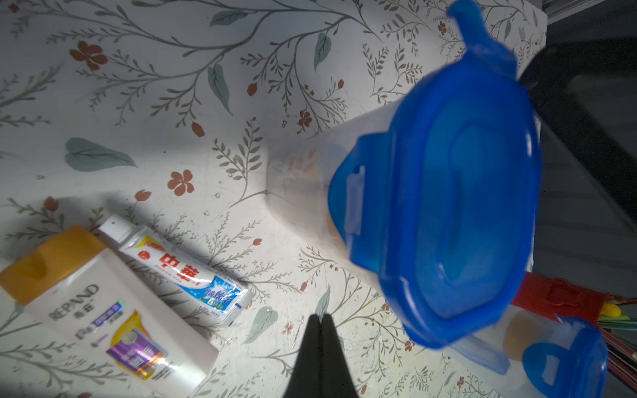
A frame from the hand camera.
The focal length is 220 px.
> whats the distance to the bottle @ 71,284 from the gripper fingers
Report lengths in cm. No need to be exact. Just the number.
13
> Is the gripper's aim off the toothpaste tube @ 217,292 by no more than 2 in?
No.
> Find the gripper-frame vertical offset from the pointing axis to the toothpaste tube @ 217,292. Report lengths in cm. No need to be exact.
down by 4
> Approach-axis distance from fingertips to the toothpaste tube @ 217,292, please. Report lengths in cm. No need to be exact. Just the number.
6
